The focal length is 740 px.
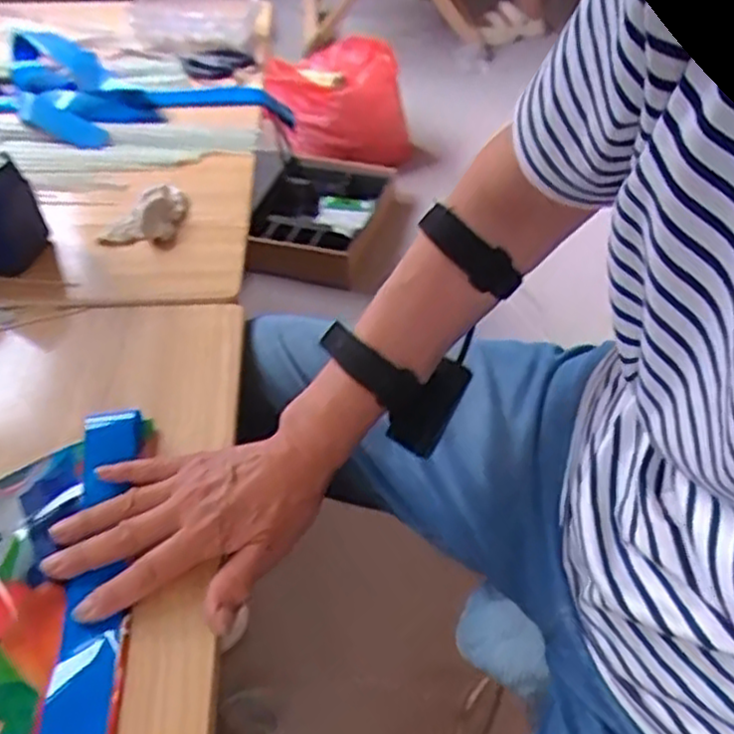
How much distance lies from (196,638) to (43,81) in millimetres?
766

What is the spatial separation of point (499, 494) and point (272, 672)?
1.690 ft

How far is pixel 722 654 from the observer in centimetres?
32.5

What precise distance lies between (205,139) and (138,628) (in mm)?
594

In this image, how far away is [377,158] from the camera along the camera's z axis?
1.665m

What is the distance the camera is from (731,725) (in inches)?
13.12

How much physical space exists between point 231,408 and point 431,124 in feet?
5.006

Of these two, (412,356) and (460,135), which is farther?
(460,135)

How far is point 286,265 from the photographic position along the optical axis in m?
1.400

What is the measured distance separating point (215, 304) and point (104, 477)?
8.06 inches

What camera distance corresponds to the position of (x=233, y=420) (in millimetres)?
577

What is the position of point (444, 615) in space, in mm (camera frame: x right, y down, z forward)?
(101, 325, 976)

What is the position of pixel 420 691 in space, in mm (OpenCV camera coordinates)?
(66, 405, 928)

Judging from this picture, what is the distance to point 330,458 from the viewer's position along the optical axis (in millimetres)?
481

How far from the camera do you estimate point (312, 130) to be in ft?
5.134

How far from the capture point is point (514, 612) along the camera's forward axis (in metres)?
0.567

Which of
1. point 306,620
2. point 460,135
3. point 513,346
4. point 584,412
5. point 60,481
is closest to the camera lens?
point 584,412

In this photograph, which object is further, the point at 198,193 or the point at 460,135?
the point at 460,135

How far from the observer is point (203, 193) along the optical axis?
2.582 feet

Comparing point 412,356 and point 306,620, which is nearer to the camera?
point 412,356

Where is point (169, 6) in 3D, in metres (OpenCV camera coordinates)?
(-0.276, -0.504, 1.041)

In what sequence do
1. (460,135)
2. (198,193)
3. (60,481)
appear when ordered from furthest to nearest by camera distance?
(460,135) > (198,193) > (60,481)

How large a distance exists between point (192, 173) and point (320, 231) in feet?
2.165
